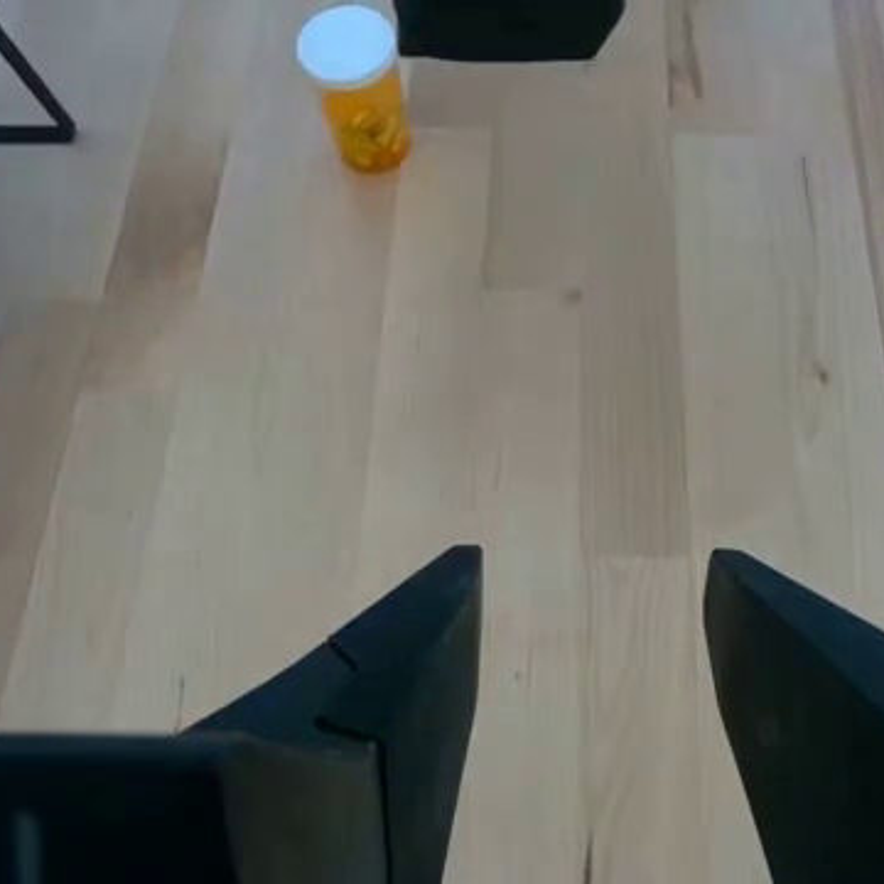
L/R of the white cap w.r.t. gripper	left
jaw tips to the white cap forward along the tool axis (cm)	29.9
